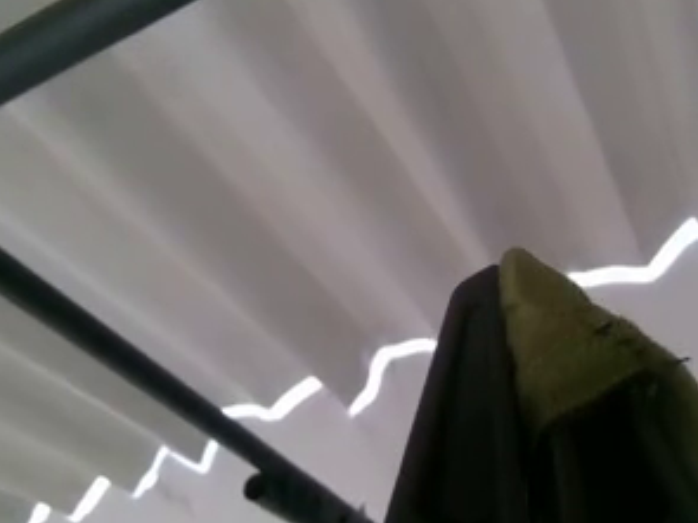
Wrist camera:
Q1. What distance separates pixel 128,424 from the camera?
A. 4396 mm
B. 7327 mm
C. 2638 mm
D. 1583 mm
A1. D

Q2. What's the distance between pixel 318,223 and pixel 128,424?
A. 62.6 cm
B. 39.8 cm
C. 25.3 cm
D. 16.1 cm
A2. A

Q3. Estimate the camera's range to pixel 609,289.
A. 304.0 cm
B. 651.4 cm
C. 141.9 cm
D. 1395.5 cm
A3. C

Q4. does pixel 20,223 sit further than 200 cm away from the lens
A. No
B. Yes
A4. A

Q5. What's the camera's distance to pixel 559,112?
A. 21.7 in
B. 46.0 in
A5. B

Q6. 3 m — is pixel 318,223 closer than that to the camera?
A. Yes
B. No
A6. A

